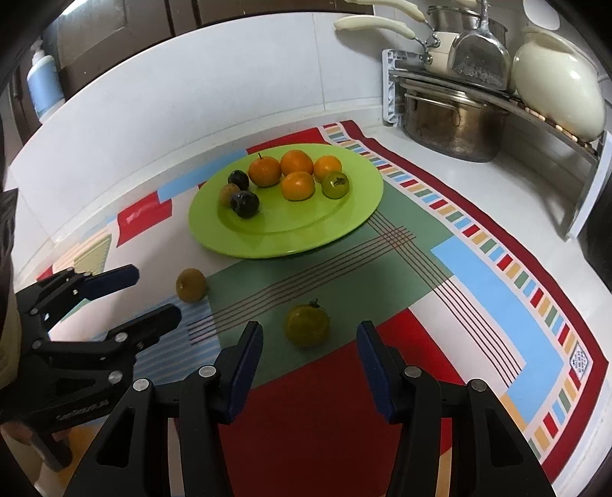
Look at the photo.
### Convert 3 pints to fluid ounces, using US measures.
3 US pints equal 48 US fluid ounces.

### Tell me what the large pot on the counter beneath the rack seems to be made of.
It seems to be made of shiny metal, probably stainless steel.

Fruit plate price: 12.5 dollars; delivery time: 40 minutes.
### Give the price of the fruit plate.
The fruit plate costs 12.5 dollars.

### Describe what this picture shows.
Black robotic grippers reach over a colourful patterned cloth on a kitchen counter, where small round fruits lie on and around a green plate, with cookware on a rack to the right.

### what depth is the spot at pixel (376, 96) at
37.8 cm

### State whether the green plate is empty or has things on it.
Has things on it

